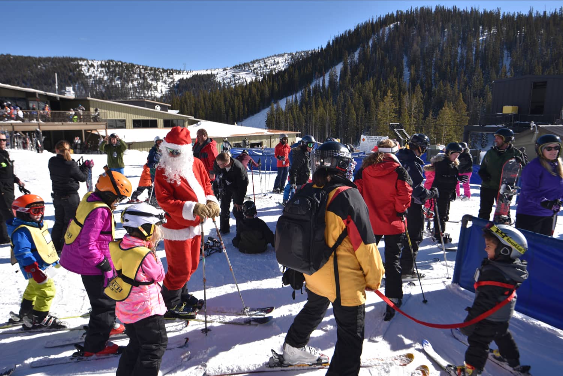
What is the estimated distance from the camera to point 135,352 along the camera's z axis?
2352mm

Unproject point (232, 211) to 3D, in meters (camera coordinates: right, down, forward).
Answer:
(-1.05, 0.51, 6.62)

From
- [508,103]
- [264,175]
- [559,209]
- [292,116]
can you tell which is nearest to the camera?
[559,209]

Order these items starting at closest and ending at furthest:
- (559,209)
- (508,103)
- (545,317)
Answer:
(545,317) < (559,209) < (508,103)

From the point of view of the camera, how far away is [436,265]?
5.20m

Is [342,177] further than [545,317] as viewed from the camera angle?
No

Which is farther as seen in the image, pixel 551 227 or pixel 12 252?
pixel 551 227

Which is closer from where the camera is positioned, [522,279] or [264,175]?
[522,279]

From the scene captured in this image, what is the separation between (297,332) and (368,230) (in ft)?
3.86

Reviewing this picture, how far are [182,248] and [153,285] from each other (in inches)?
36.6

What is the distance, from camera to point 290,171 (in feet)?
26.6

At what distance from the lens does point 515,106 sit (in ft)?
94.9

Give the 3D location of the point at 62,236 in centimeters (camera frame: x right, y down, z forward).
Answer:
(-380, 83, 530)

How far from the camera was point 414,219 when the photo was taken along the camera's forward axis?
440cm

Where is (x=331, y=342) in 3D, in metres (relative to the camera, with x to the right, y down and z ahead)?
(0.52, 1.61, 3.19)

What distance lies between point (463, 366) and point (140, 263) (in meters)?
2.87

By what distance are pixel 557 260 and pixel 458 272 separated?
1.19m

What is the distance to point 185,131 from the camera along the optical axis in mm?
3498

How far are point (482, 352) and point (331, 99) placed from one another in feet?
265

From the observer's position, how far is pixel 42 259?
3092mm

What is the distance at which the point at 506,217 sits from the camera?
502cm

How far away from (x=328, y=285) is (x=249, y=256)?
329cm

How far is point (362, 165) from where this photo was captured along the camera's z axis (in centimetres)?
369
